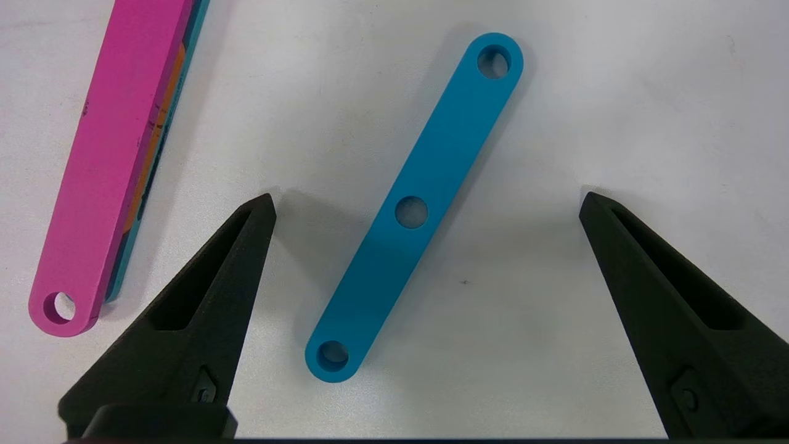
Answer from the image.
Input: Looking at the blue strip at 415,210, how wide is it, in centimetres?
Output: 1.8 centimetres
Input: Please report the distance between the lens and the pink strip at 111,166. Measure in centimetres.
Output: 11.6 centimetres
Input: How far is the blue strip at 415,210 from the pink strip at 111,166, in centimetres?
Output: 9.0 centimetres
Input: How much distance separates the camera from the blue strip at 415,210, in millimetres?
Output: 126 millimetres
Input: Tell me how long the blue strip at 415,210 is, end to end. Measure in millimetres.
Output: 118 millimetres
